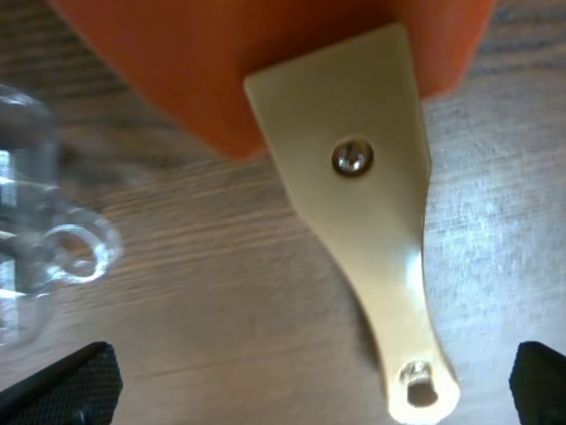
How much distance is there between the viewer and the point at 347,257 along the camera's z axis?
10.2 centimetres

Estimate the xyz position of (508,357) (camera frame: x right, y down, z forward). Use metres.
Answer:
(0.082, 0.053, 0.143)

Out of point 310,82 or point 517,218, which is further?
point 517,218

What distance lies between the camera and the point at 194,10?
0.080 meters

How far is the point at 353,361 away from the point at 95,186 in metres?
0.101

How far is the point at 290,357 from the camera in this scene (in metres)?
0.143

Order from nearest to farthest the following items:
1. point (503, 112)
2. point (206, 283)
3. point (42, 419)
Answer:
point (42, 419), point (503, 112), point (206, 283)

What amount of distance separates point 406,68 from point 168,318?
0.104 metres

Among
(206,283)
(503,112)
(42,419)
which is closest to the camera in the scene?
(42,419)

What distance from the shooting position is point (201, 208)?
0.115 m

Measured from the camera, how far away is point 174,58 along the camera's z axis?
85mm

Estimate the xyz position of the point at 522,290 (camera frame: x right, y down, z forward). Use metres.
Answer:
(0.078, 0.026, 0.128)

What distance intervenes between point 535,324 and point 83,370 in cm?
13.7

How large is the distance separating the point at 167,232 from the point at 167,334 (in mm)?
40

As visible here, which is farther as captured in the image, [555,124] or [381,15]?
[555,124]

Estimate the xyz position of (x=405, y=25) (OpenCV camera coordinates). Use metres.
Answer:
(0.024, -0.036, 0.078)

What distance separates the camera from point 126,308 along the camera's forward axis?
133 mm

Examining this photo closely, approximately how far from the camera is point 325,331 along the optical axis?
137 millimetres

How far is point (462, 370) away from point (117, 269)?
12.4 cm

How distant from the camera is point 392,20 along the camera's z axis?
7.8cm

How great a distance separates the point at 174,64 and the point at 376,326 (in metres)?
0.083

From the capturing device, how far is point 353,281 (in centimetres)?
10.6

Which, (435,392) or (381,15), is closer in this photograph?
(381,15)
